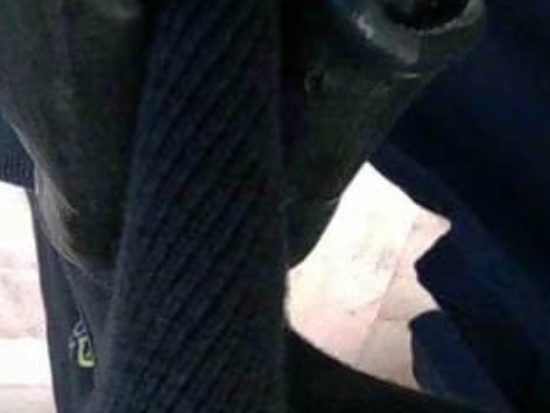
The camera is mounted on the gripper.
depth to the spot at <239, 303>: 0.05 meters
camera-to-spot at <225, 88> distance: 0.05 meters
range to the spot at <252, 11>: 0.05 meters
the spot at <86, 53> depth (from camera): 0.06 meters
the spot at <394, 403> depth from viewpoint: 0.08 meters
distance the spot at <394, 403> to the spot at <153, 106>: 0.04 meters
